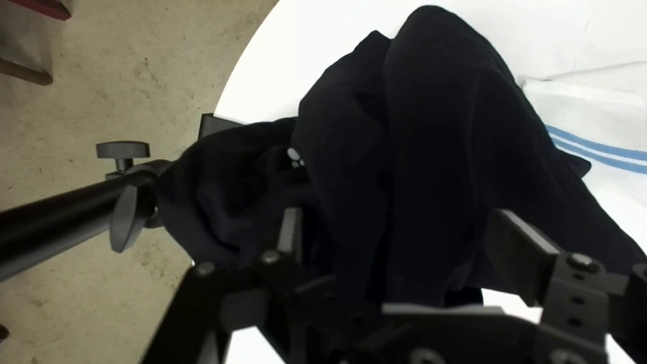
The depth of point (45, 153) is forty-nine inches.
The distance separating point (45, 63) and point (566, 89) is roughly fifty-six inches.
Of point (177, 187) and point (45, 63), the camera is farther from point (45, 63).
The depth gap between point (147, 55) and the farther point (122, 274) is seven inches.
